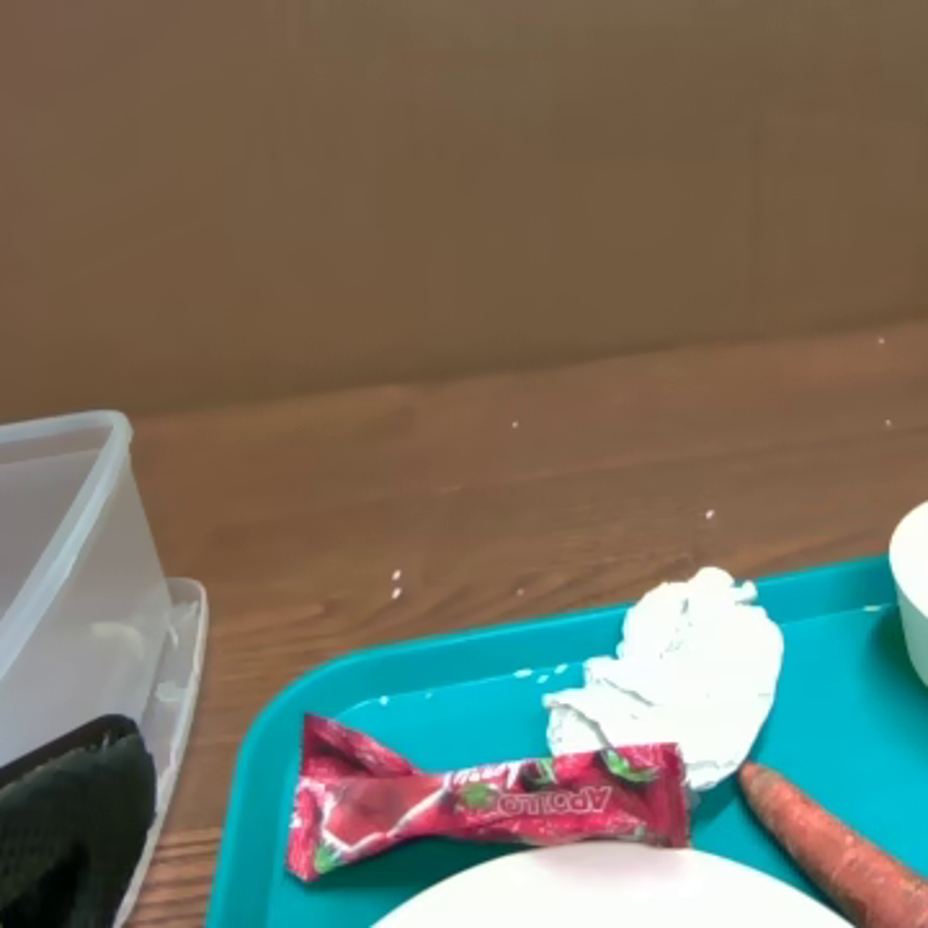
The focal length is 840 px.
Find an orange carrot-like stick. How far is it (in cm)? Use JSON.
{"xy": [841, 862], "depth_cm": 24.6}
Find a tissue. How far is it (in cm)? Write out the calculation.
Location: (681, 692)
Edges: (622, 639), (744, 758)
Apparent size = √((744 - 622)² + (758 - 639)²) = 170 px
Physical size ≈ 6.1 cm
Distance = focal length · physical size / apparent size = 840 · 6.1 / 170 = 30.1 cm
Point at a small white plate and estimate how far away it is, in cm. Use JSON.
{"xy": [599, 880], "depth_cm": 24.6}
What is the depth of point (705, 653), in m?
0.297
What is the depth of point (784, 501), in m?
0.426
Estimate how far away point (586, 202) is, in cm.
56.8
